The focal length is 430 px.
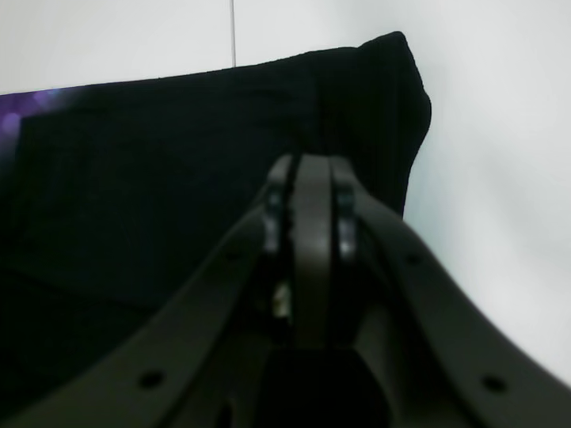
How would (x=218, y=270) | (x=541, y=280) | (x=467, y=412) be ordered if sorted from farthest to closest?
(x=541, y=280)
(x=218, y=270)
(x=467, y=412)

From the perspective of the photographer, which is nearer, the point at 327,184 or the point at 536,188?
the point at 327,184

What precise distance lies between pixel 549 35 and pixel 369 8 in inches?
3.71

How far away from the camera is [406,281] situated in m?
0.076

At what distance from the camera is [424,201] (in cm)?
23.1

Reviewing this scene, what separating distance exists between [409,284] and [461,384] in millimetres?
23

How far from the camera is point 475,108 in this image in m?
0.225

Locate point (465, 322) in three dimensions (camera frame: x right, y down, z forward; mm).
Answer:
(28, 17, 66)

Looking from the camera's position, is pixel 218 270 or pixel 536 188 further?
pixel 536 188

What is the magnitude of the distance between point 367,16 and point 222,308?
0.206 meters

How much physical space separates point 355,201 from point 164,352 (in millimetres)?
54

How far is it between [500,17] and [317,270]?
203 mm

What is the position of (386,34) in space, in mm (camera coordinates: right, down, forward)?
(54, -95, 229)

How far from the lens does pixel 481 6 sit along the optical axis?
22.2cm

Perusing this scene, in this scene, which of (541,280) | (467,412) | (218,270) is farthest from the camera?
(541,280)

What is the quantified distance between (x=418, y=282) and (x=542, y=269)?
0.591 feet

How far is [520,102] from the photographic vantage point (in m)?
0.221

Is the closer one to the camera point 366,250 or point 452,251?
point 366,250

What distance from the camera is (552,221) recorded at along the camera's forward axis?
8.55 inches

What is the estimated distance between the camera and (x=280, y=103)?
244 millimetres

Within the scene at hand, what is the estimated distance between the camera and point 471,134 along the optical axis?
22.6 cm

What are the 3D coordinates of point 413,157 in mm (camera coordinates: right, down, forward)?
(70, -31, 231)

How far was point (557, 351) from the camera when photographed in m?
0.214
